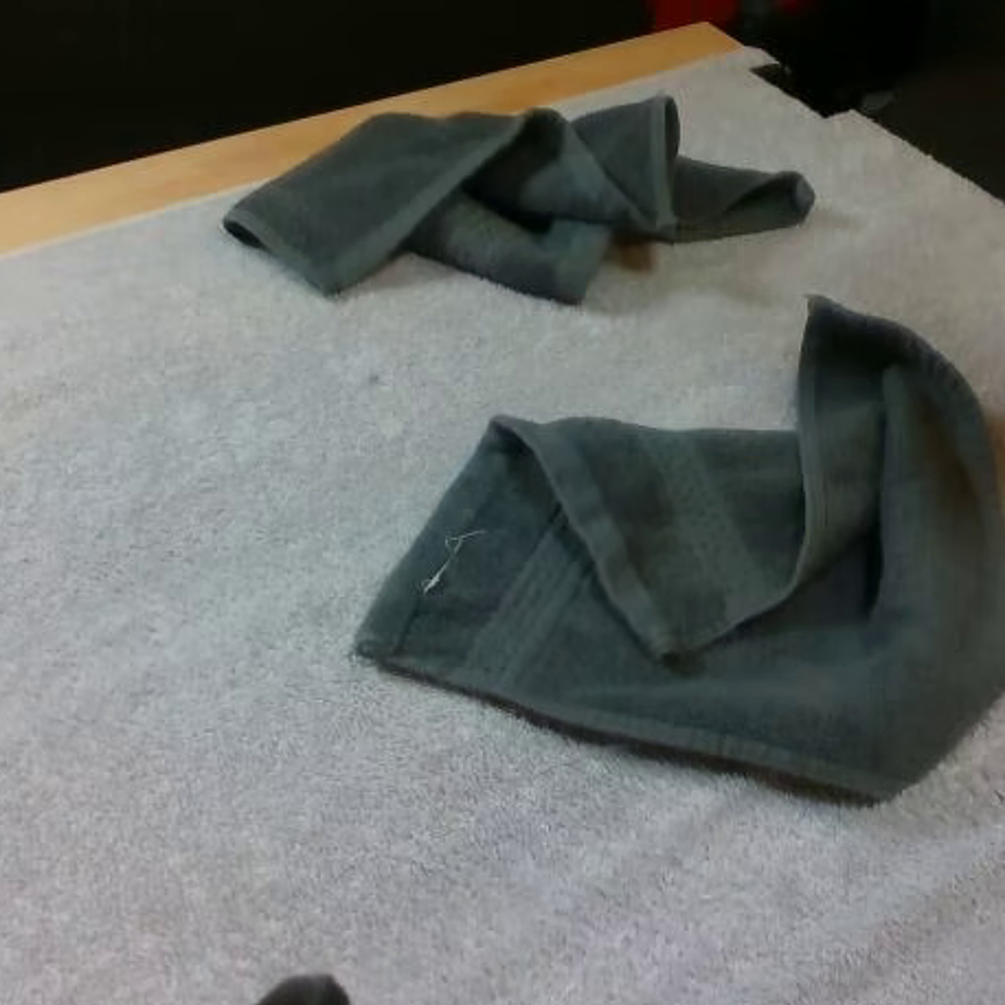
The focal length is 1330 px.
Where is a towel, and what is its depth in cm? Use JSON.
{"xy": [521, 198], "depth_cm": 65.1}
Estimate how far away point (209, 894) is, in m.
0.40
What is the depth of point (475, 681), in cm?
46.7
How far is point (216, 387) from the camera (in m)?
0.56
